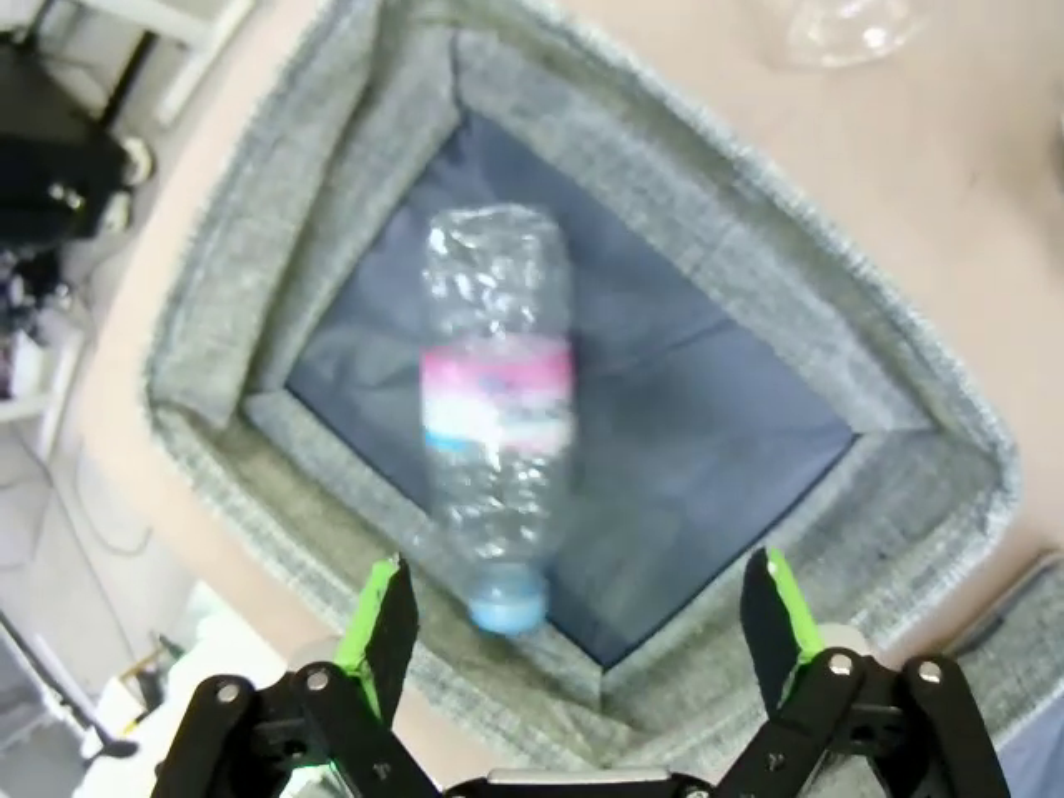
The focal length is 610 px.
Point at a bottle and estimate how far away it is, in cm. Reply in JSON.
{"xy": [496, 358], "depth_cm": 20.3}
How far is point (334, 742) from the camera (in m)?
0.08
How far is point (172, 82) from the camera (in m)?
1.16
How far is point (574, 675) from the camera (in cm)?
27.1
